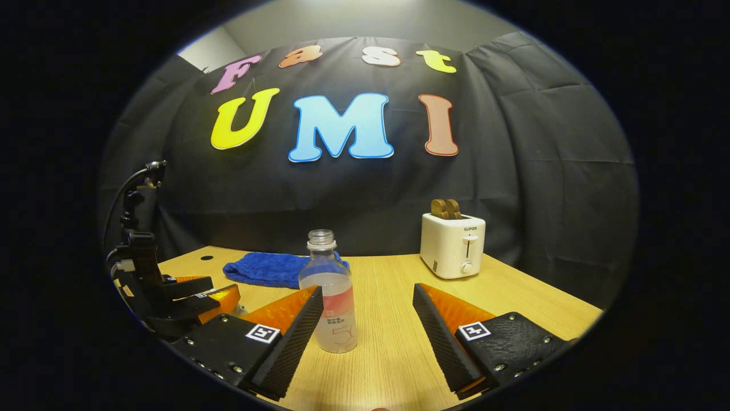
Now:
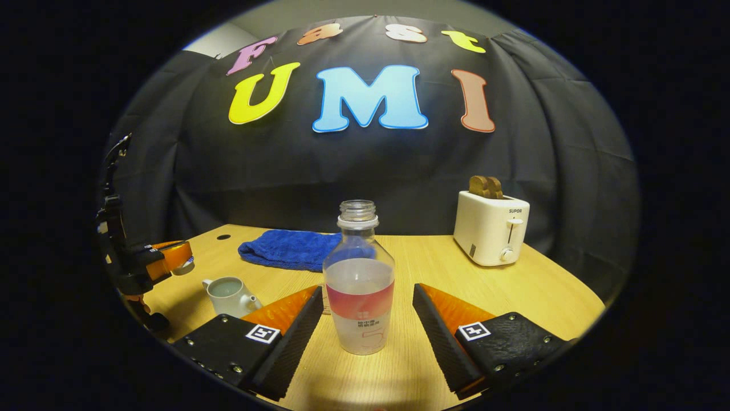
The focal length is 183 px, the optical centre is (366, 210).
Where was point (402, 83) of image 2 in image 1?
[372, 113]
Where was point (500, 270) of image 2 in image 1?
[462, 282]
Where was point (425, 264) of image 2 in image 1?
[393, 280]
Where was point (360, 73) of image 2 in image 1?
[333, 103]
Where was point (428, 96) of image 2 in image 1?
[394, 124]
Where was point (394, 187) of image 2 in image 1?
[363, 212]
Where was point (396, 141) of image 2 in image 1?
[364, 170]
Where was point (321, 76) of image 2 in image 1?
[298, 104]
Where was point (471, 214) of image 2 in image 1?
[433, 234]
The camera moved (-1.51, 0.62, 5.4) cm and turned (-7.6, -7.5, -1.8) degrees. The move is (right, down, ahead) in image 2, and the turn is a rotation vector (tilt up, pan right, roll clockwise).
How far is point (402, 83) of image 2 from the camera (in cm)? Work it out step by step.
In image 1: (372, 113)
Lens distortion: too large to triangulate
Depth by eye ≈ 46.2 cm
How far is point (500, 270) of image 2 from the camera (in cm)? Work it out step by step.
In image 1: (462, 282)
Lens distortion: too large to triangulate
Depth by eye ≈ 29.2 cm
